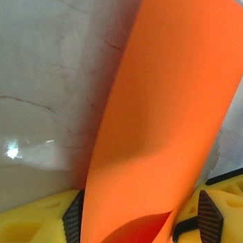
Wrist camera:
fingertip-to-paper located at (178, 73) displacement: right: 1 cm, up: 4 cm, forward: 2 cm
